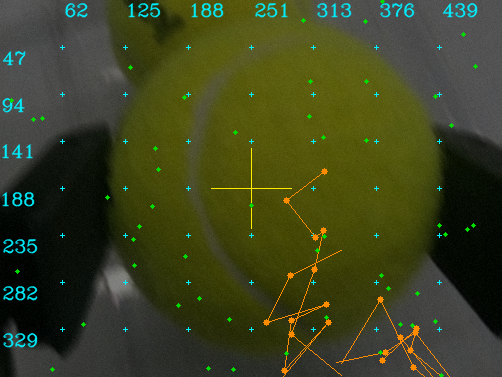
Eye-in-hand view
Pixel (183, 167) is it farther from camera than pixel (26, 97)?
No.
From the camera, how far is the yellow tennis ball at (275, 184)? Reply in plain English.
From the lens, the yellow tennis ball at (275, 184) is about 79 millimetres away.
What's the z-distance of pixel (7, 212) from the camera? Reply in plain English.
Pixel (7, 212) is at a depth of 72 millimetres.
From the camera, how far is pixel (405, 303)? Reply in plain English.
The distance from the camera to pixel (405, 303) is 158 millimetres.
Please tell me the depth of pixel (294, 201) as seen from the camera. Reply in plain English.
The camera is separated from pixel (294, 201) by 79 millimetres.
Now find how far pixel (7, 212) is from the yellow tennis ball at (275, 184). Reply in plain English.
The yellow tennis ball at (275, 184) and pixel (7, 212) are 44 millimetres apart.
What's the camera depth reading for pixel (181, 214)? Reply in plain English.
Measured from the camera, pixel (181, 214) is 82 millimetres away.
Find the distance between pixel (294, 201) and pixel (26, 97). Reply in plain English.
Measured in 3D, the distance from pixel (294, 201) to pixel (26, 97) is 150 millimetres.
